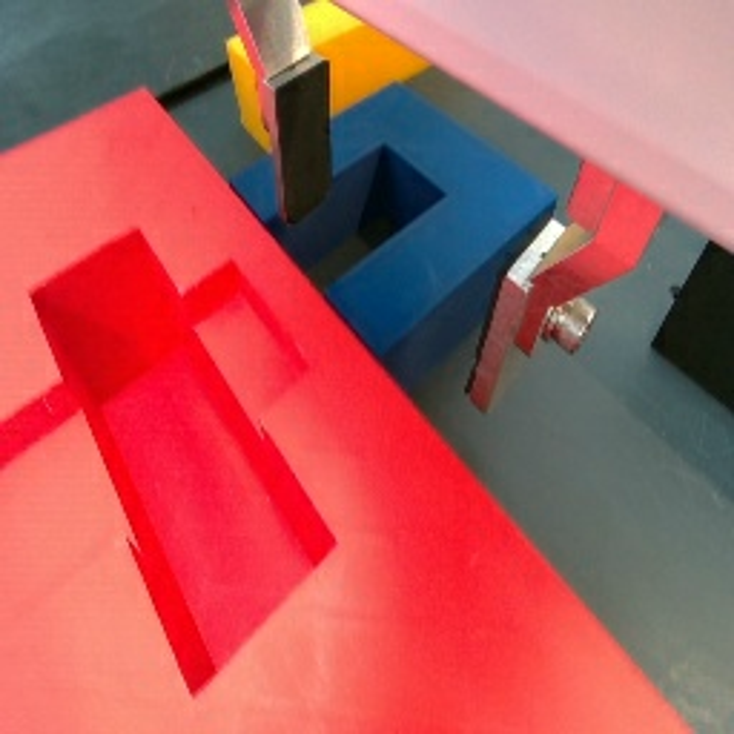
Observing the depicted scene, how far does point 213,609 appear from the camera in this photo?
0.435 ft

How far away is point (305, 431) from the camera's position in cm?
10.6

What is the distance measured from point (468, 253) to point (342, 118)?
0.293 feet

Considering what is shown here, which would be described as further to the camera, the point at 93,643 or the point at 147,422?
the point at 147,422

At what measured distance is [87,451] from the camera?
0.382 feet

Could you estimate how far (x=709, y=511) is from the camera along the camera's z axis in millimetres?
151

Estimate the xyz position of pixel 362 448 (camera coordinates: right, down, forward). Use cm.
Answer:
(0.1, 1.4, 10.3)

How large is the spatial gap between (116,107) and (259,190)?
60 millimetres

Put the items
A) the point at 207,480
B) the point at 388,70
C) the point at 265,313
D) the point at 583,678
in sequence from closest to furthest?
1. the point at 583,678
2. the point at 265,313
3. the point at 207,480
4. the point at 388,70

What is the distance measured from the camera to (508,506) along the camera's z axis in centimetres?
15.3

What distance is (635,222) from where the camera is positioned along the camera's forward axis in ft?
0.29

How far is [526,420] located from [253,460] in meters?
0.10

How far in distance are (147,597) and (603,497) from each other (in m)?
0.14

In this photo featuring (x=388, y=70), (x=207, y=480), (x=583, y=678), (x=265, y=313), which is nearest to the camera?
(x=583, y=678)

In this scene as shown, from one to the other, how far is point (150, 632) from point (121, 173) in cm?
12.2

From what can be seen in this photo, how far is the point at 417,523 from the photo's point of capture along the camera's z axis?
95 millimetres

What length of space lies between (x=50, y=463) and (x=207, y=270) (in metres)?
0.06

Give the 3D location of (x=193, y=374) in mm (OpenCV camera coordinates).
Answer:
(-64, 1, 173)

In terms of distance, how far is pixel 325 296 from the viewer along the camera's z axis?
161 millimetres

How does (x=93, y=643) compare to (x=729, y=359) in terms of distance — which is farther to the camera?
(x=729, y=359)

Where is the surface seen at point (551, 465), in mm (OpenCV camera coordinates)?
(69, 26, 160)

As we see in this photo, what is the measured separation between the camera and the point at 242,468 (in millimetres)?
154

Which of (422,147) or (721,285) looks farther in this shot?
(422,147)
